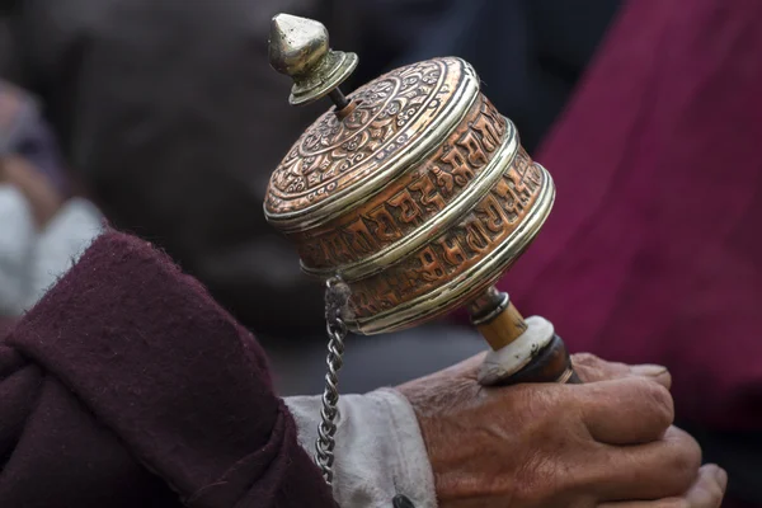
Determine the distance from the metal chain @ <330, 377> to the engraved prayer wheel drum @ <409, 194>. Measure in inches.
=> Roughly 2.5 in.
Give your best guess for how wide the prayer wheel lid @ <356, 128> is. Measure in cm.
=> About 7.2 cm across.
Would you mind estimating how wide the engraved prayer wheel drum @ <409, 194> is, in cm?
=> roughly 7.4 cm
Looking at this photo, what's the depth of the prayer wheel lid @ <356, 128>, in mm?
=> Maybe 483 mm.
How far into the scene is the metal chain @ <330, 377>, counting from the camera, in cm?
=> Around 48.3 cm.
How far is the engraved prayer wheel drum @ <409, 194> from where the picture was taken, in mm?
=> Estimated at 467 mm.
